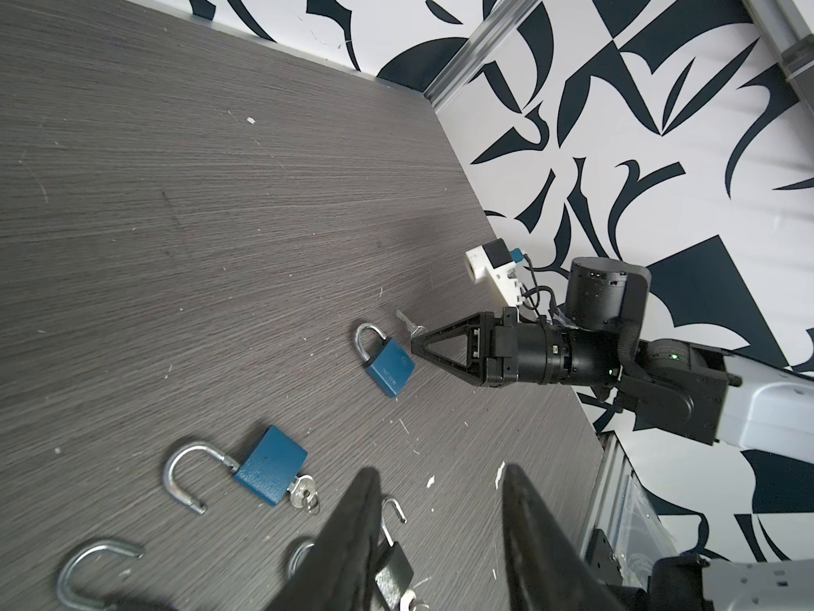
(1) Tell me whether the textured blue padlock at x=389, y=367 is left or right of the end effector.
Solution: Left for the textured blue padlock at x=389, y=367.
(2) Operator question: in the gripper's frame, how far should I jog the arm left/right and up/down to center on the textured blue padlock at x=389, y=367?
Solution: It's 4.4cm left and 12.7cm down.
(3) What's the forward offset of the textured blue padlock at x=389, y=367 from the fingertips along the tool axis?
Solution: About 21.2cm, forward only.
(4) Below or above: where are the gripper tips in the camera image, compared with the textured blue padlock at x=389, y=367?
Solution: The gripper tips appear below the textured blue padlock at x=389, y=367 in the camera image.
